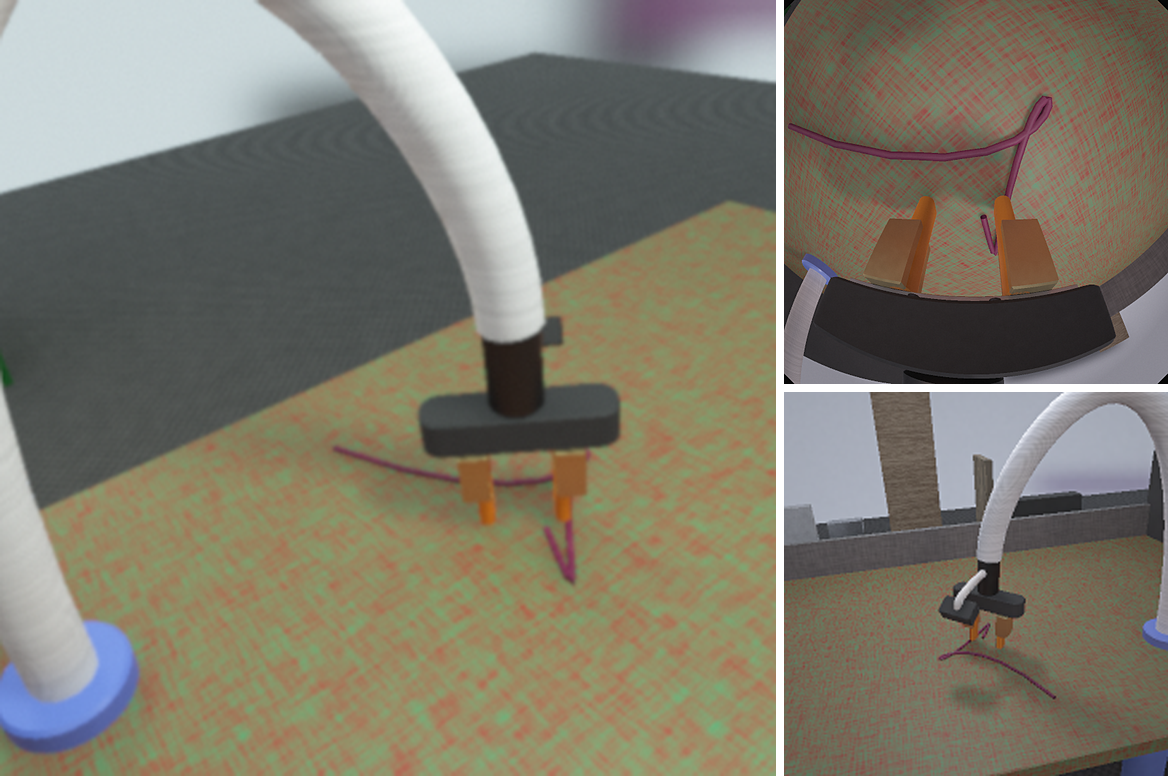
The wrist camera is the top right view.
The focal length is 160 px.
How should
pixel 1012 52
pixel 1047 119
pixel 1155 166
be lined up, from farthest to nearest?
pixel 1155 166, pixel 1047 119, pixel 1012 52

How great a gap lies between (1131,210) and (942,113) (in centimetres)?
27.1

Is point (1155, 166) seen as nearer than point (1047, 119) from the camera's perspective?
No

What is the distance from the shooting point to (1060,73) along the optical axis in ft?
0.271

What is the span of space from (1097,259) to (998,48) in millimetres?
323

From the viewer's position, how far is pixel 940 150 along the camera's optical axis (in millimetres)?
110

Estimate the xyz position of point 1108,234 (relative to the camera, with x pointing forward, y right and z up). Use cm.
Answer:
(18.4, 19.6, -6.4)

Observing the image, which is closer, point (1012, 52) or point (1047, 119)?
point (1012, 52)

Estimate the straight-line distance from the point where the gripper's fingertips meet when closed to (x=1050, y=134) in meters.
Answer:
0.087

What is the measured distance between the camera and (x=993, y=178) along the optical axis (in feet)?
0.410

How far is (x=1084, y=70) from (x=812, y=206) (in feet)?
1.000

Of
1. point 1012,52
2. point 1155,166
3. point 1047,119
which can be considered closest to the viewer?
point 1012,52

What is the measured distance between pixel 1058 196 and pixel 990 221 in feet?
0.221

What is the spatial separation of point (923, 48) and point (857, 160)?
3.84 inches

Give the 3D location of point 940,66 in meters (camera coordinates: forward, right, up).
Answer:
(0.080, -0.022, 0.078)

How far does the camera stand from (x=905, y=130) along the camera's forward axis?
101 millimetres

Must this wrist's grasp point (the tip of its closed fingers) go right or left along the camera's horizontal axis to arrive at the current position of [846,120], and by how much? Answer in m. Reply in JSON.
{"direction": "left", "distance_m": 0.089}

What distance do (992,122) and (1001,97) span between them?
1.8 centimetres

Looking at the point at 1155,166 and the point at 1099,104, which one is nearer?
the point at 1099,104

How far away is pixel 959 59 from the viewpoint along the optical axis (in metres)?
0.078

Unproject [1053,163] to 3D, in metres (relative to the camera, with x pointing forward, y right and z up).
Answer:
(0.120, 0.062, 0.023)

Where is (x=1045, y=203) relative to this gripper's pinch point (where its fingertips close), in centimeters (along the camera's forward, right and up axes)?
(1.0, 7.2, 0.1)

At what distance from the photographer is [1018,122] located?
0.337 ft

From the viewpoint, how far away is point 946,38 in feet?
0.227

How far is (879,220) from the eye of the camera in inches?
5.58

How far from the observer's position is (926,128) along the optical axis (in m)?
0.101
